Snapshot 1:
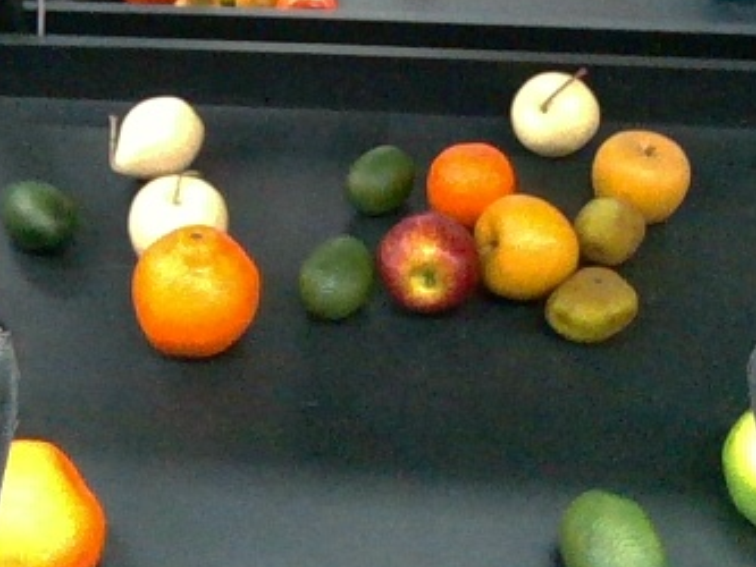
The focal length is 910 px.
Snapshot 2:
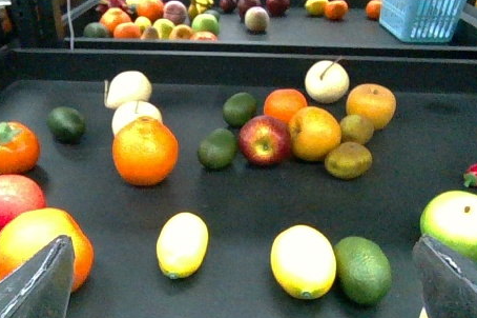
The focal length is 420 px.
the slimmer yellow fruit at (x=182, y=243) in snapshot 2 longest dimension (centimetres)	8.3
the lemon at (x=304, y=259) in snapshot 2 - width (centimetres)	7.0
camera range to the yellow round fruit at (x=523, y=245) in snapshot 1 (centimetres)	71.6
